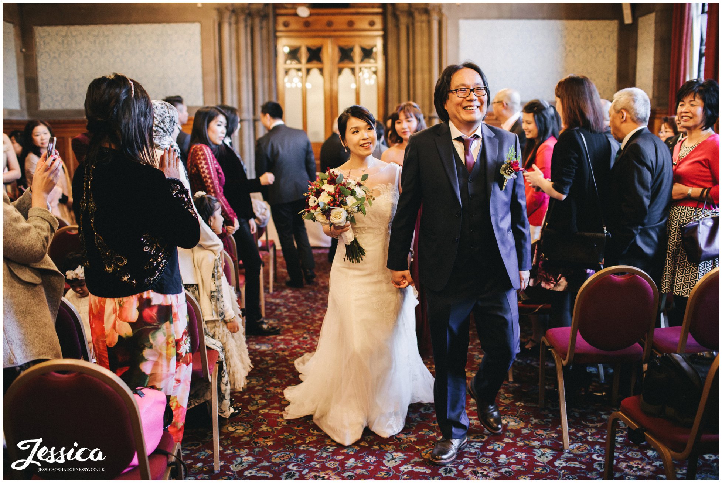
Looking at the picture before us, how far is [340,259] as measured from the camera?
306 cm

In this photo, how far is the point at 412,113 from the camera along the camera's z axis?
4508mm

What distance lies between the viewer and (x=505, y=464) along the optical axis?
2.60 metres

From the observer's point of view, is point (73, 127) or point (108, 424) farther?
point (73, 127)

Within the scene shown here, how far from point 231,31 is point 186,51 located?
87 cm

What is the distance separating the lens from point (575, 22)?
9.44 m

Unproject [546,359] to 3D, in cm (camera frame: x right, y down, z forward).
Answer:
(118, 75, 358)

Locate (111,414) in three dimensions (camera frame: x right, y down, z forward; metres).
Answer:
(-0.69, 0.48, 1.57)

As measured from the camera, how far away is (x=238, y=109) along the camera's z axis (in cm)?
929

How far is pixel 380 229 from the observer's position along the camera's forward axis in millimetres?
3008

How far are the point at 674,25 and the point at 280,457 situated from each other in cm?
851

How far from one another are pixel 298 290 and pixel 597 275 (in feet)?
13.0

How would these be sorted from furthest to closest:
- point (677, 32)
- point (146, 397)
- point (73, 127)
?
point (73, 127) → point (677, 32) → point (146, 397)

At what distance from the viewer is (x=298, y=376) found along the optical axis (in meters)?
3.75

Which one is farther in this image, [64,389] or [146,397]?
[146,397]

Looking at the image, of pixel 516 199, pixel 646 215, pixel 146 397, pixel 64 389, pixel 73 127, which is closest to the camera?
pixel 64 389

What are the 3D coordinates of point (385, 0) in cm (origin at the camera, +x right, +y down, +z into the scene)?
(40, -403, 938)

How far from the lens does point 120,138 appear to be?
1946 millimetres

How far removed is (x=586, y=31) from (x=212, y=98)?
6397 millimetres

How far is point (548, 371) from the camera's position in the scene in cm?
371

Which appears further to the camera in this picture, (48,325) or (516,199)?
(516,199)

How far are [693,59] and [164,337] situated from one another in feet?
28.4

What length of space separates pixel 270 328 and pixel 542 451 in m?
2.56
